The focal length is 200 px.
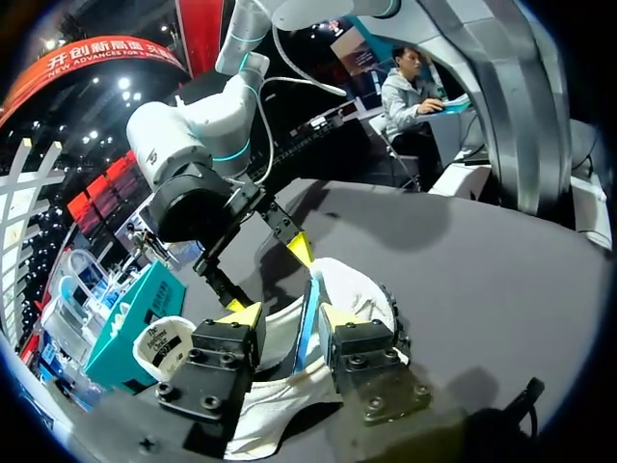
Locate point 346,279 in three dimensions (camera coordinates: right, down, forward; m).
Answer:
(0.031, 0.033, 0.132)

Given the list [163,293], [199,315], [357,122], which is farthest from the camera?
[357,122]

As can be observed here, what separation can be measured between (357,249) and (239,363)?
28.1 cm

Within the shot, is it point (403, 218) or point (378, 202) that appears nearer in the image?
point (403, 218)

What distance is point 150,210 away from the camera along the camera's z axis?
155 mm

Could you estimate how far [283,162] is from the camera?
2.193 m

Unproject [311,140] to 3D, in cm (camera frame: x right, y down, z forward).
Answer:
(14.1, -107.0, 227.3)

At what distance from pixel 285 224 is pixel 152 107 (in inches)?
11.84

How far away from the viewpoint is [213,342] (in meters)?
0.073

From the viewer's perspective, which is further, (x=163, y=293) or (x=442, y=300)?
(x=163, y=293)

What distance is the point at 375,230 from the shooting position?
331 mm

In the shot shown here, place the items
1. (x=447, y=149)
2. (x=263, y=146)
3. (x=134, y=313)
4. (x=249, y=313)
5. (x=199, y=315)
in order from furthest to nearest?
1. (x=263, y=146)
2. (x=447, y=149)
3. (x=199, y=315)
4. (x=134, y=313)
5. (x=249, y=313)

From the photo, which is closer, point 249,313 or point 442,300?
point 249,313

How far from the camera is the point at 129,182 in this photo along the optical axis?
425.2 cm

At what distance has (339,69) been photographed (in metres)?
3.398

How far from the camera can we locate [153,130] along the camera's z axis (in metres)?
0.205

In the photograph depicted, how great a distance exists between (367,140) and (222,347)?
3049mm

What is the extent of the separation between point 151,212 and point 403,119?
128.9 centimetres

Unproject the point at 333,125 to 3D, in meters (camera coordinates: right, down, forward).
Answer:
(0.430, -1.355, 2.392)

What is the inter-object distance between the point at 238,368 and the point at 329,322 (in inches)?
1.87

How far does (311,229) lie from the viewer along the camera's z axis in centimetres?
46.4

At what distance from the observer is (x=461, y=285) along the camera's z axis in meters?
0.165

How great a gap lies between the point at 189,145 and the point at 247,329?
22.9 cm
